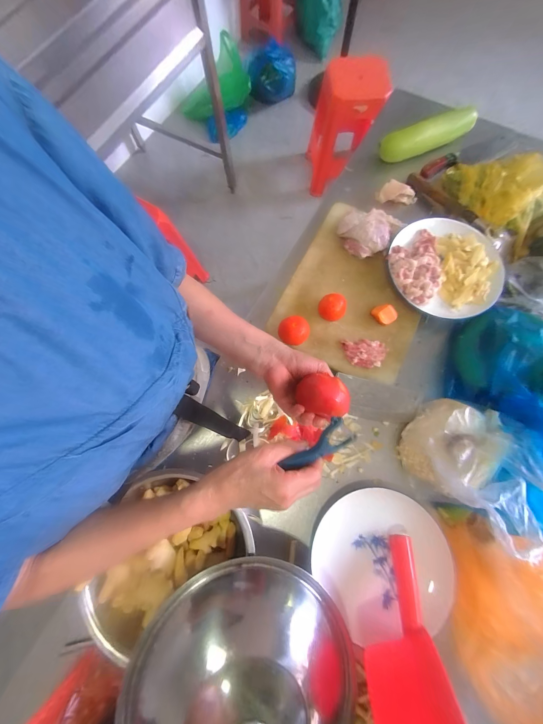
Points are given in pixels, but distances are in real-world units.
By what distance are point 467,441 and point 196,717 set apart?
0.569 meters

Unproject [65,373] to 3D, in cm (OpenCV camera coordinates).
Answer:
(-13.9, 0.8, 17.0)

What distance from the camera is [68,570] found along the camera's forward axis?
26.3cm

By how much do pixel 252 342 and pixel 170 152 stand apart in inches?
71.55

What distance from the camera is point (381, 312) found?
1.778 ft

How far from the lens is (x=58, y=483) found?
18.6 centimetres

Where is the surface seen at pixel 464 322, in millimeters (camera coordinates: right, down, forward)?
(411, -85, 536)

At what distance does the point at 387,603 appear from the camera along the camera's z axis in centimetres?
44.7

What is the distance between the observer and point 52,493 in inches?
7.29

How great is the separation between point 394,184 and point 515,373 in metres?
0.518

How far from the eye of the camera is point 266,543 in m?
0.485

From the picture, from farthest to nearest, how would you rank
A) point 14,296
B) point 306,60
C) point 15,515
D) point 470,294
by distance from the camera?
point 306,60, point 470,294, point 15,515, point 14,296

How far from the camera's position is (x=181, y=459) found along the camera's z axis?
1.714 feet

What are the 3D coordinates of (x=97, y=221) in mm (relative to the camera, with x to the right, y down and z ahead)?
(-138, -112, 200)

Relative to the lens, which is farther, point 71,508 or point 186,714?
point 186,714

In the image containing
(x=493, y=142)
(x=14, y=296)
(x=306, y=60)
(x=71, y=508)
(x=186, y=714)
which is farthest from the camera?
(x=306, y=60)

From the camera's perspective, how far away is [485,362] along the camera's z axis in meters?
0.500

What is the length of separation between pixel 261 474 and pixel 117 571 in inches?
14.10

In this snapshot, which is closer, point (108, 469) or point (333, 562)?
point (108, 469)

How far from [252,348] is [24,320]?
247 mm

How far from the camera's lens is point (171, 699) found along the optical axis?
0.372m

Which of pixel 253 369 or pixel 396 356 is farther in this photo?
pixel 396 356

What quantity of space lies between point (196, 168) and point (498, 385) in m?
1.862
